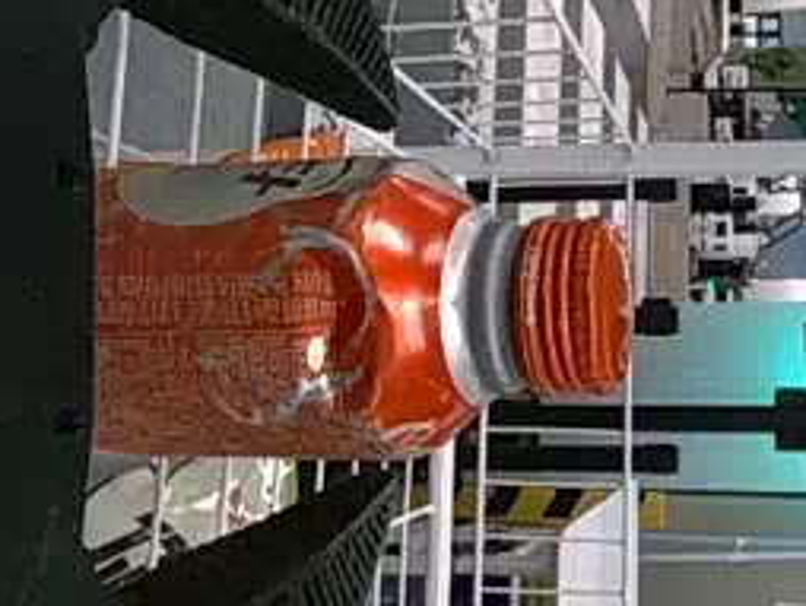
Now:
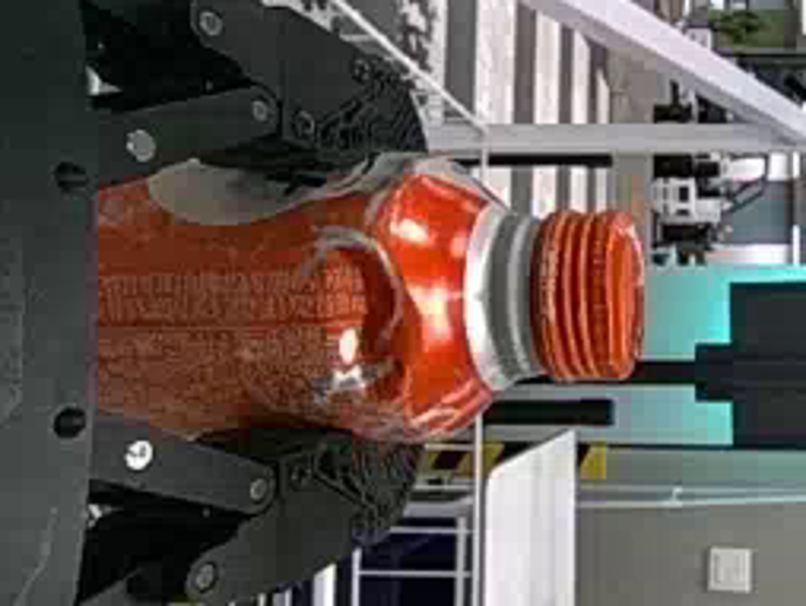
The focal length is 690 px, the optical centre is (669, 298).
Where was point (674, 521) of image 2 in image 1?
[737, 575]
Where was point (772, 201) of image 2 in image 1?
out of view
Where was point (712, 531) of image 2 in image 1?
[776, 586]
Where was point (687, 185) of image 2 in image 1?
[724, 220]
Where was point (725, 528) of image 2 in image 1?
[790, 583]
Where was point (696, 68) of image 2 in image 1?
out of view
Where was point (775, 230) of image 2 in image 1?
out of view
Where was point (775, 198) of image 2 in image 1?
out of view
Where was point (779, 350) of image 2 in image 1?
out of view
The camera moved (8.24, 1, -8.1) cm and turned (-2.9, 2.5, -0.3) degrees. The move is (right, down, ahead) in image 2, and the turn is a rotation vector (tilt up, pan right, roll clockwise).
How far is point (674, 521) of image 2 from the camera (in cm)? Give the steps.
Same point in image 1: (737, 575)
Lens distortion: small
Without the rotation = (737, 575) rotated by (2.9, -2.5, 0.3) degrees = (704, 535)
Parallax in x = 704 − 674 = 30 px
Pixels from centre = 704 − 669 = 35 px
Depth = (focal length × move right − pixels from centre × move ahead) / parallax = (690 × 8.24 − 35 × (-8.1)) / 30 = (5685.6 − (-283.5)) / 30 = 5969.1 / 30 = 199.0 cm
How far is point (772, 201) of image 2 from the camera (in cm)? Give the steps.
Same point in image 1: out of view, so can't triangulate
Depth ≈ 836.0 cm
